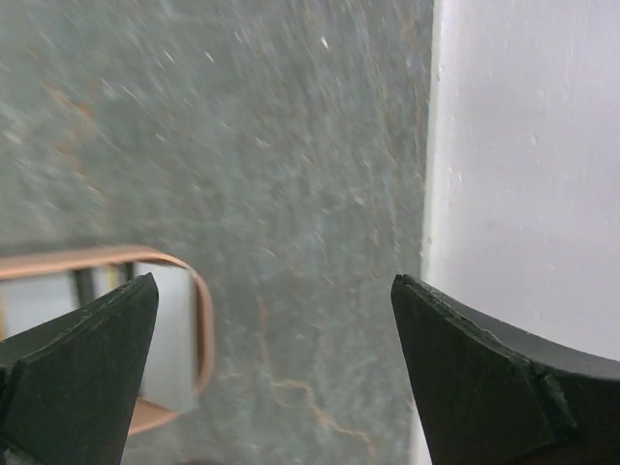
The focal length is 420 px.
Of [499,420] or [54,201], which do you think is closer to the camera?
[499,420]

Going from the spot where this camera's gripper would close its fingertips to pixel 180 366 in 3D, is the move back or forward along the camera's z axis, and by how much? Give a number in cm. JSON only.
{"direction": "forward", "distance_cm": 8.7}

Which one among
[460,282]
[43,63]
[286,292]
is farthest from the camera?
[460,282]

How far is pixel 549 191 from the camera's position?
0.350 meters

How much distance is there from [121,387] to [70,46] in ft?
0.657

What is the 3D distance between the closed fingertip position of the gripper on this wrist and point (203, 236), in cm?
14.6

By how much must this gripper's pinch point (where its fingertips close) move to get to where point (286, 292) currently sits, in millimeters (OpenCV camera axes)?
(-6, 30, 180)

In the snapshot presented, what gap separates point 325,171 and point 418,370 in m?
0.232

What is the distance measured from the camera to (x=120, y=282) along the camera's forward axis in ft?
0.773

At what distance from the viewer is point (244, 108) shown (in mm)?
289

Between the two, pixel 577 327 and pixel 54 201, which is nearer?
pixel 54 201

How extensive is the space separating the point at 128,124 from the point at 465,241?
316 mm

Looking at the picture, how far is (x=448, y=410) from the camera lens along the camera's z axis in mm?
103

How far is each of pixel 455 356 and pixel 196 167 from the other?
0.218m

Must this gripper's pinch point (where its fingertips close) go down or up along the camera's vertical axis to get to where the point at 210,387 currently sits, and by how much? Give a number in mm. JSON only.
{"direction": "down", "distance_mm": 95}

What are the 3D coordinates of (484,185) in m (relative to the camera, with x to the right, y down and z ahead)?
(0.158, -0.043, 0.393)

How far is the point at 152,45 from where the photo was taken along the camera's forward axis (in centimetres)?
24.7

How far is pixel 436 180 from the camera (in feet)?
1.374

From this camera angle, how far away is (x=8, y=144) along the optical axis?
0.687 ft

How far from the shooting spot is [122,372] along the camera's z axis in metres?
0.112

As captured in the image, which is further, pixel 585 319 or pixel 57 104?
pixel 585 319

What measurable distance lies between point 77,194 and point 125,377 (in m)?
0.157

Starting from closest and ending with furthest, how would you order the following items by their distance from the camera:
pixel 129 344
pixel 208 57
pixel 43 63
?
pixel 129 344 → pixel 43 63 → pixel 208 57

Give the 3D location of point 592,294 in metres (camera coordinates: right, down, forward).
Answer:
(0.212, 0.047, 0.332)

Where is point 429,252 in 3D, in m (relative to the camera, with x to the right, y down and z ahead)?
(0.118, 0.020, 0.429)

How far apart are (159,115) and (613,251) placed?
0.331 metres

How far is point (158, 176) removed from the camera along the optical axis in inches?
10.20
